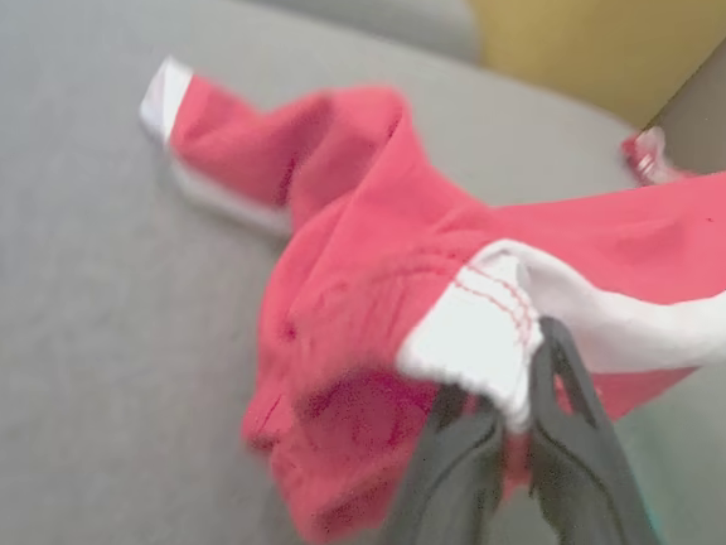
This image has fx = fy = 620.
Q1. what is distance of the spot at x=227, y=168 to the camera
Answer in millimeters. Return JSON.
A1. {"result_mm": 286}

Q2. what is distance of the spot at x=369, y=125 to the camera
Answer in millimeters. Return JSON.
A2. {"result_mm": 263}

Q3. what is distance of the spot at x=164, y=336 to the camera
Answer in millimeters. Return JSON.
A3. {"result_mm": 241}

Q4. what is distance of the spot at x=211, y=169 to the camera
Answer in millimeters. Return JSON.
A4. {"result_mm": 288}

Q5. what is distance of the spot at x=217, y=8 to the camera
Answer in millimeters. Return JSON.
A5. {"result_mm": 407}

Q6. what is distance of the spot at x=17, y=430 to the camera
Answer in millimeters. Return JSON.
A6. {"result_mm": 204}

